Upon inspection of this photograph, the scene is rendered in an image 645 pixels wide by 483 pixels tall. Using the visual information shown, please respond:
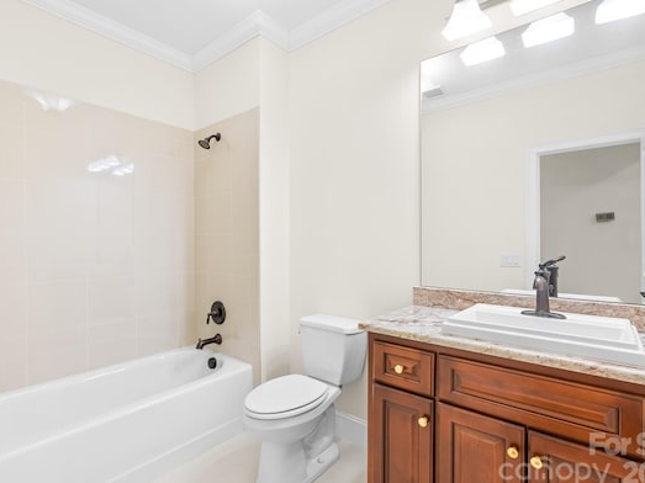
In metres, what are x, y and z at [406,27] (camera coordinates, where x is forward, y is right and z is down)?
(1.86, 0.45, -1.16)

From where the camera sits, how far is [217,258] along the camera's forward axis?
2.54 m

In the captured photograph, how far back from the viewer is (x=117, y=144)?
229 centimetres

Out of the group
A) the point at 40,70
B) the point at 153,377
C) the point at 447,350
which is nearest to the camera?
the point at 447,350

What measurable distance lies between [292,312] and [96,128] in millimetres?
1757

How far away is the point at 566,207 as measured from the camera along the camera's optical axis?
1.43 m

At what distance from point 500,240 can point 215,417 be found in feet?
6.13

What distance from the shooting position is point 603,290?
135 centimetres

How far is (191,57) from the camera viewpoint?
262 centimetres

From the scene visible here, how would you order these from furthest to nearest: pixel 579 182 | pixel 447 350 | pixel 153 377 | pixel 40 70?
1. pixel 153 377
2. pixel 40 70
3. pixel 579 182
4. pixel 447 350

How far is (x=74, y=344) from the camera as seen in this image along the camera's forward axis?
2.09 meters

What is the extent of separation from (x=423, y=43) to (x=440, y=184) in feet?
2.47

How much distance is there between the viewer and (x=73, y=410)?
2.00 meters

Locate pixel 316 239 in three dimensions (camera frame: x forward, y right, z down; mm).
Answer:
(2279, -42, -12)

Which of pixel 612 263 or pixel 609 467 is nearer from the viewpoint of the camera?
pixel 609 467

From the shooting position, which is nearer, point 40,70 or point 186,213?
point 40,70

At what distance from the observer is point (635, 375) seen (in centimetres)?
85

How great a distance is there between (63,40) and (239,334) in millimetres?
2119

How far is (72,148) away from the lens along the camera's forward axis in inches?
82.4

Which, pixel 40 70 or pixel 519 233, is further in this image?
pixel 40 70

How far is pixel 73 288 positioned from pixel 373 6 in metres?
2.44

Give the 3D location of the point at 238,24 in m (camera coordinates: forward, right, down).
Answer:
(2.25, -0.55, -1.43)

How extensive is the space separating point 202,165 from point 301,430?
2.00 metres
